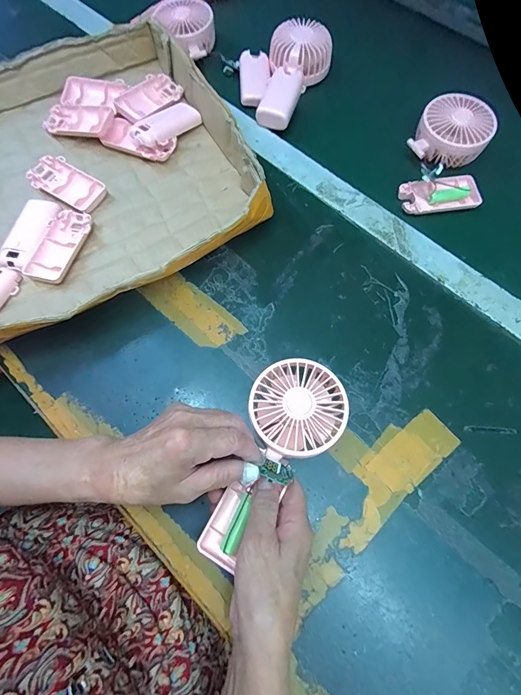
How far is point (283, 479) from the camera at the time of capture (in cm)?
27.5

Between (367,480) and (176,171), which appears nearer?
(367,480)

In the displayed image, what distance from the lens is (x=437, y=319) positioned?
0.385 meters

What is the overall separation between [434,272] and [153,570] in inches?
16.54

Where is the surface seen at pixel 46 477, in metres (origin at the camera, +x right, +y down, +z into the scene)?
(-0.158, 0.096, 0.259)

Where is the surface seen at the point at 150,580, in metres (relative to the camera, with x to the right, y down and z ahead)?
(-0.097, 0.205, 0.307)

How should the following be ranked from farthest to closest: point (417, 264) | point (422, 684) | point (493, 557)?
1. point (417, 264)
2. point (493, 557)
3. point (422, 684)

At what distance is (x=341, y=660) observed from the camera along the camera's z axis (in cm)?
28.0

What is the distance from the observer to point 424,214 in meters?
0.428

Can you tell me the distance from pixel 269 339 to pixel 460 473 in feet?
0.742

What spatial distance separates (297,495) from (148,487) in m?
0.122

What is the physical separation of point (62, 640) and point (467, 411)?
37.3 cm

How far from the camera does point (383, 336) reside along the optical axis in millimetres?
379

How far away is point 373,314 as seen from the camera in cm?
38.8

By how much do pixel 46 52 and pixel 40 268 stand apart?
0.320 m

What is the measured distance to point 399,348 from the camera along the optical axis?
373mm

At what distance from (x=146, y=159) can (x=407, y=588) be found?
0.545 meters

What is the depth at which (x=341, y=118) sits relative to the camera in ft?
1.951

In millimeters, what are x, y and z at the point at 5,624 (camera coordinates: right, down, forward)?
(-144, 156, 196)

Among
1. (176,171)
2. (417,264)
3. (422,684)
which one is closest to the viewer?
(422,684)

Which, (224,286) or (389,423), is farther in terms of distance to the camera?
(224,286)

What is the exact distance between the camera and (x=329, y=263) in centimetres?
40.8

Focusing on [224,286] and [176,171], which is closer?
[224,286]
